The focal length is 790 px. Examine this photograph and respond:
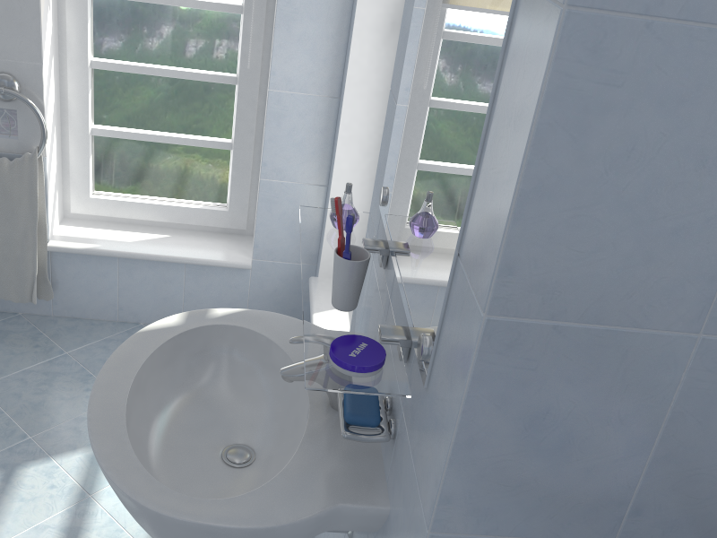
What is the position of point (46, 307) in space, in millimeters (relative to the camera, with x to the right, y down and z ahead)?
(-1224, 149, 3073)

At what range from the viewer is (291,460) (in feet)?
4.45

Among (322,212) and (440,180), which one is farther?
(322,212)

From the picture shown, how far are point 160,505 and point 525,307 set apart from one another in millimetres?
672

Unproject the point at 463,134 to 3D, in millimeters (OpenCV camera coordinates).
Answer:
(135, -173, 1024)

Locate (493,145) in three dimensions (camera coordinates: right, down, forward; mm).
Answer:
(153, -140, 908)

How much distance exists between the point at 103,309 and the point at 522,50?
2.58 m

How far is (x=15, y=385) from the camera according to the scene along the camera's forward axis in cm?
270

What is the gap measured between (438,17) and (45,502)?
180cm

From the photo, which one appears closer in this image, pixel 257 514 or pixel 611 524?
pixel 611 524

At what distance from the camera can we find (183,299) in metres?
3.11

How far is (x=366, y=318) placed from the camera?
128cm

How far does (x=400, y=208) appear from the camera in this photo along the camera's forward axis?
1417 millimetres

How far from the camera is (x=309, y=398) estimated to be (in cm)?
151

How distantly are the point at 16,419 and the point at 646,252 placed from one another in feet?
7.42

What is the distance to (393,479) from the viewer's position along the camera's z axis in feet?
4.22

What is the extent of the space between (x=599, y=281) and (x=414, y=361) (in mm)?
399

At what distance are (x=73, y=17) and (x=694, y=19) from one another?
2.48 meters

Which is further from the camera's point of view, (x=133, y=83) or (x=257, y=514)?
(x=133, y=83)

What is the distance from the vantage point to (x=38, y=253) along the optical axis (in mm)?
2927

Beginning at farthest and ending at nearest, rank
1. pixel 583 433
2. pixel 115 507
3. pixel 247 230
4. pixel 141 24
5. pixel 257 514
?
pixel 247 230 > pixel 141 24 > pixel 115 507 > pixel 257 514 > pixel 583 433

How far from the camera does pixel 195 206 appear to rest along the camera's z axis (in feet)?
10.3

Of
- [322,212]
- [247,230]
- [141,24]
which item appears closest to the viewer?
[322,212]
